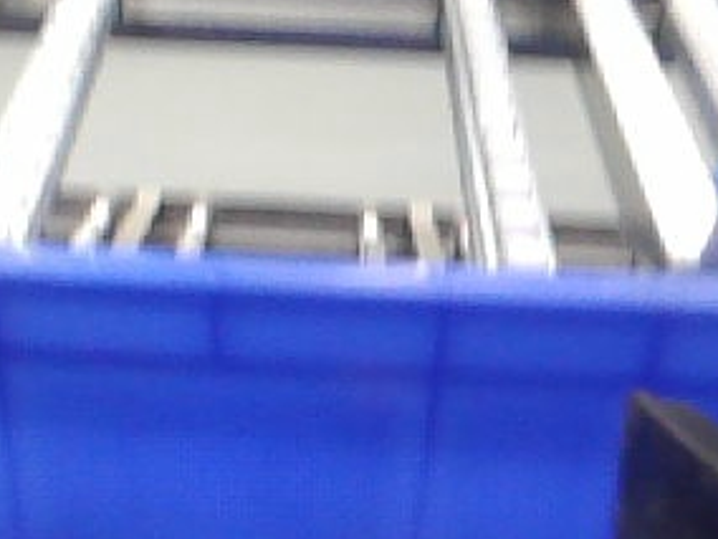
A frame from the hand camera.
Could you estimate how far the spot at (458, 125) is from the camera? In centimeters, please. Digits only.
84.9
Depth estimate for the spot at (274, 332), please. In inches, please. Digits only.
15.3
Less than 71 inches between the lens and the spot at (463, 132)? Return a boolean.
true
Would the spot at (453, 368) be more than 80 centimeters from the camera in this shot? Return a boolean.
false
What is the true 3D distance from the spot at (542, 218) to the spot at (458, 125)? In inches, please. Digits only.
6.1
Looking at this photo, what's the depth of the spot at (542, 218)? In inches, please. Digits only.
28.2
